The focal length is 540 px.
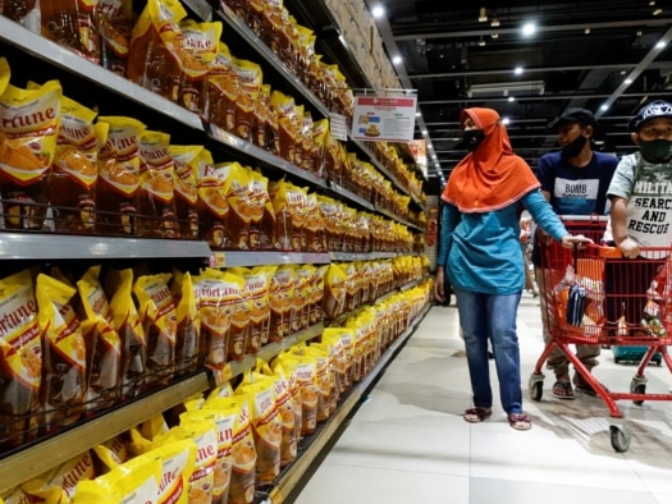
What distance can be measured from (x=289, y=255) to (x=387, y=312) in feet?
6.20

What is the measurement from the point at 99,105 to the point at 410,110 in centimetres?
220

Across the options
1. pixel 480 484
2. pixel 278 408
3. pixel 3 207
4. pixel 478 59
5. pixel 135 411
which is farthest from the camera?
pixel 478 59

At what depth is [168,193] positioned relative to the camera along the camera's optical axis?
143 centimetres

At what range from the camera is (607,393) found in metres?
2.56

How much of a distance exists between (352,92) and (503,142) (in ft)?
4.65

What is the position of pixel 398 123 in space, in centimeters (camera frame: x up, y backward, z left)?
(80, -333, -39)

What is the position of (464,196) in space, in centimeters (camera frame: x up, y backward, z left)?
(30, -291, -69)

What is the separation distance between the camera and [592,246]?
250cm

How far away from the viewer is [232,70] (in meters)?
1.84

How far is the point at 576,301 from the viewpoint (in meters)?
2.58

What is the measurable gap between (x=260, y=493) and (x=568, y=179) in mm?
2723

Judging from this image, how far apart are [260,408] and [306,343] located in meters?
1.07

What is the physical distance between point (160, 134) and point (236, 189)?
1.40 ft

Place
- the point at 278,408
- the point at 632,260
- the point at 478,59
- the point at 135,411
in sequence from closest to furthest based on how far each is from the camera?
the point at 135,411 < the point at 278,408 < the point at 632,260 < the point at 478,59

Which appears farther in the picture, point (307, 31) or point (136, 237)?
point (307, 31)

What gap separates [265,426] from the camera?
169 cm

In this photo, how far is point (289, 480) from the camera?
183 cm

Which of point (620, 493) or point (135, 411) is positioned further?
point (620, 493)

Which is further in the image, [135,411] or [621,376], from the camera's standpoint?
[621,376]

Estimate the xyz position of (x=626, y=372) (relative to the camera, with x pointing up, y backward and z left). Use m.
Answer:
(-0.95, -4.26, -2.29)

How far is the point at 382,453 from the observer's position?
2.46 meters

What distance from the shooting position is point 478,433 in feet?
9.06
